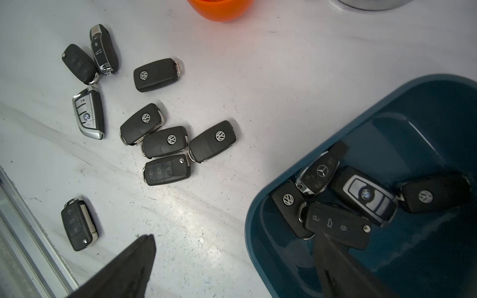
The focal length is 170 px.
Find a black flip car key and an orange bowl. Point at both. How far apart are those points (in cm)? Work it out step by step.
Black flip car key: pixel (78, 62), depth ≈ 25.8 cm
Orange bowl: pixel (222, 10), depth ≈ 19.7 cm
Gap across the image ≈ 22.9 cm
Depth gap = 25.8 - 19.7 = 6.1 cm
Straight-line distance = sqrt(gap across the image^2 + depth gap^2) = sqrt(22.9^2 + 6.1^2) = 23.7 cm
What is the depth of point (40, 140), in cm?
27.8
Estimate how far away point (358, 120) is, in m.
0.15
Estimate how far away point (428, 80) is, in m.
0.15
